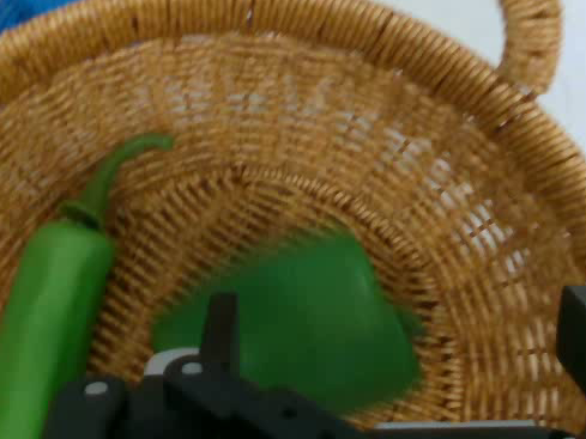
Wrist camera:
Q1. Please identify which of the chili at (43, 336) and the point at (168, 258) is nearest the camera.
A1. The chili at (43, 336).

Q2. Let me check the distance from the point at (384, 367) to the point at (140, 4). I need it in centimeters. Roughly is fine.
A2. 15 cm.

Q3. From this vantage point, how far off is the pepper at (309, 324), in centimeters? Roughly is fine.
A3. 23 cm.

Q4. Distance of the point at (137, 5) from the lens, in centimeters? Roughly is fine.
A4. 24 cm.

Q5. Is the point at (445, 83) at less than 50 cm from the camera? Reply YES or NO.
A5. YES.

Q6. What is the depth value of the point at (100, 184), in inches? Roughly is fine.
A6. 11 in.

